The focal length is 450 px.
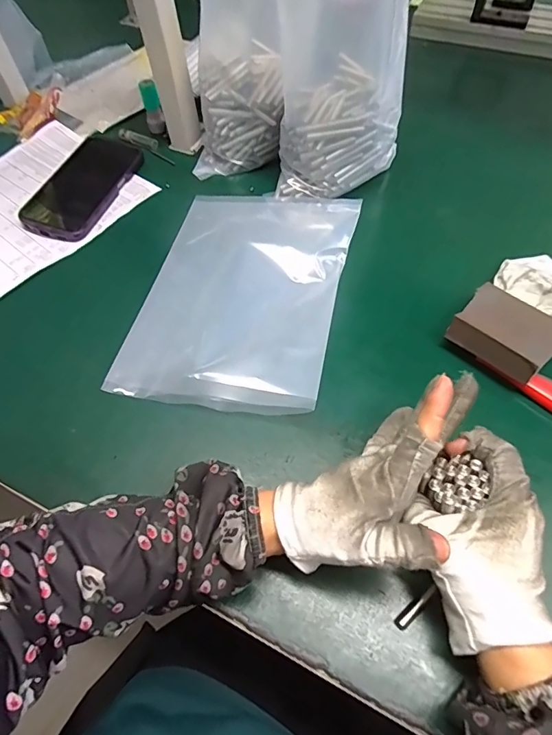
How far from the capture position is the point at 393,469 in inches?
10.53

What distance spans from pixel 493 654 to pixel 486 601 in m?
0.025

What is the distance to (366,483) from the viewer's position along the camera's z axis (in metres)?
0.270

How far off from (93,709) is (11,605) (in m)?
0.285

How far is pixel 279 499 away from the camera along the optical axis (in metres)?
0.283

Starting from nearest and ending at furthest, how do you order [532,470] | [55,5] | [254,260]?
[532,470], [254,260], [55,5]

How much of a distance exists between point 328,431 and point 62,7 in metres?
1.349

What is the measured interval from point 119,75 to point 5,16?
0.164m

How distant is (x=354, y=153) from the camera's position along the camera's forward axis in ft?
1.550

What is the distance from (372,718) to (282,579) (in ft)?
0.941

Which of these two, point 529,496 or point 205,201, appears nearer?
point 529,496

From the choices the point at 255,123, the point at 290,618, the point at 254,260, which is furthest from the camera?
the point at 255,123

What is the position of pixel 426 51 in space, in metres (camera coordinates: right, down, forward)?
(0.236, -0.498, 0.710)

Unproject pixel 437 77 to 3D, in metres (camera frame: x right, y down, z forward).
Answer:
(0.259, -0.464, 0.722)

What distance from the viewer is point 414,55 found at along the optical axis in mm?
714

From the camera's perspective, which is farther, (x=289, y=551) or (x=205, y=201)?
(x=205, y=201)

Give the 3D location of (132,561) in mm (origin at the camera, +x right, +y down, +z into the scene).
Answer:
(-81, 110, 255)

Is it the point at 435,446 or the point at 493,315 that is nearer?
the point at 435,446

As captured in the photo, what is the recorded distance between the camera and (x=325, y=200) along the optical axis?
50.7cm

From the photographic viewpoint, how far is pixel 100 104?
65.0cm

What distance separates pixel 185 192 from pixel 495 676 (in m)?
0.534

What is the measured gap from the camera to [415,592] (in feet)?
0.981

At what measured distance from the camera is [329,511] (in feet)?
0.861
